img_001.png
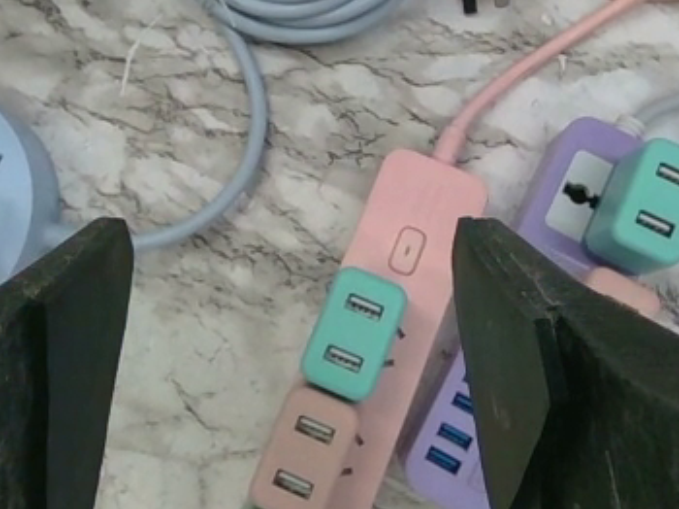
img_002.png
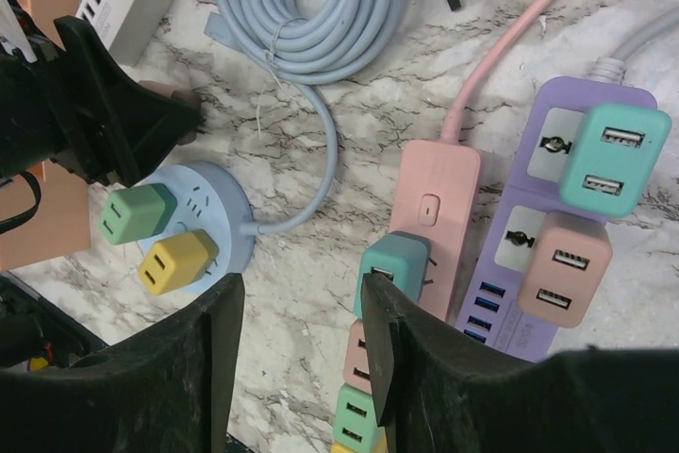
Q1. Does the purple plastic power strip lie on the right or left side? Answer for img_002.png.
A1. right

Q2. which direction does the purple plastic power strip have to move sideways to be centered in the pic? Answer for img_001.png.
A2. left

